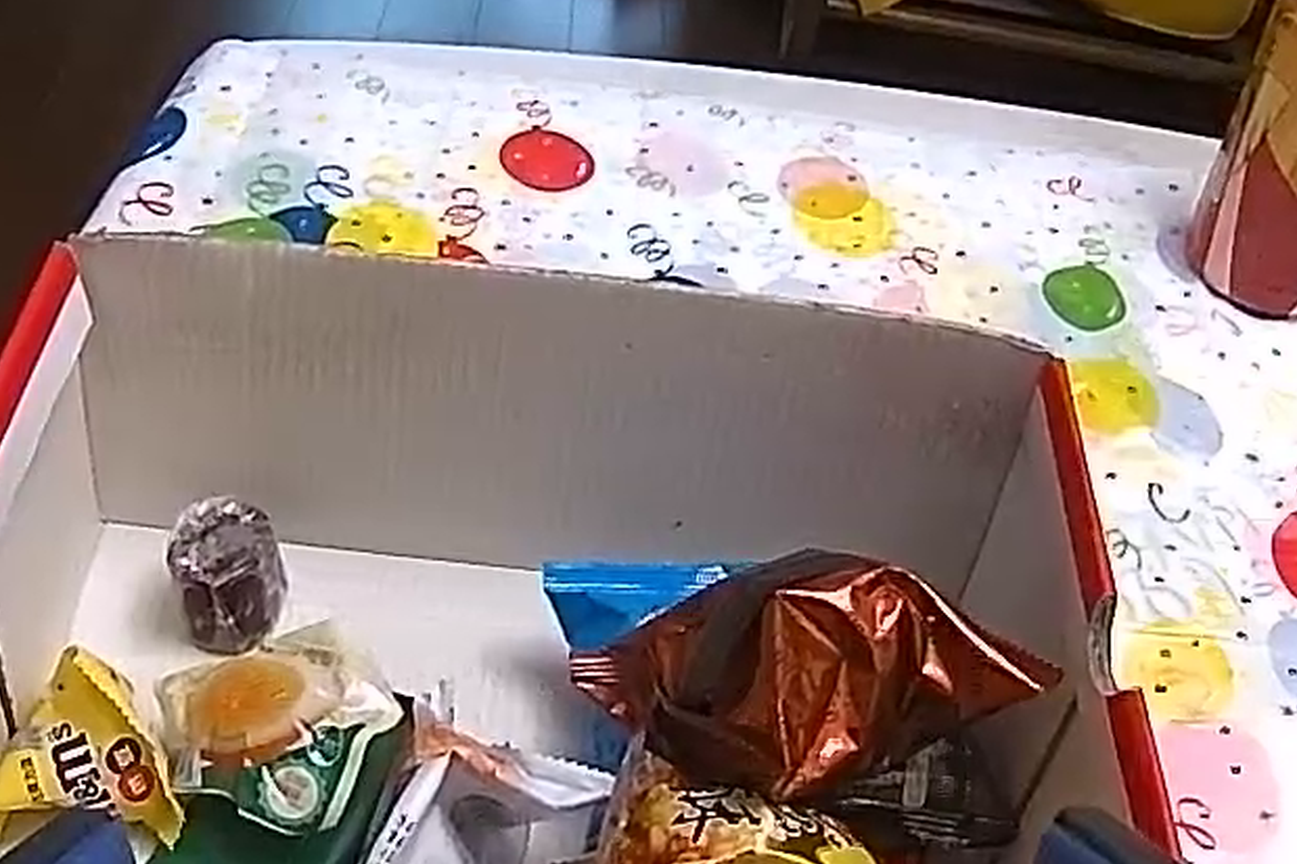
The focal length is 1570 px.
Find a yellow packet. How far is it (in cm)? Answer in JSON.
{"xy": [59, 758], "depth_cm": 37.4}
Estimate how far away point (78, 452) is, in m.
0.444
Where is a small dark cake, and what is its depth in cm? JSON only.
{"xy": [222, 567], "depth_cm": 43.2}
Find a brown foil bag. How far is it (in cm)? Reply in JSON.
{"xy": [810, 670], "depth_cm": 35.5}
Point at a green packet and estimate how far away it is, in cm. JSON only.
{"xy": [270, 806], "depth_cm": 36.8}
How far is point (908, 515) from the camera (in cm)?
46.0
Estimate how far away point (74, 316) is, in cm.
41.0
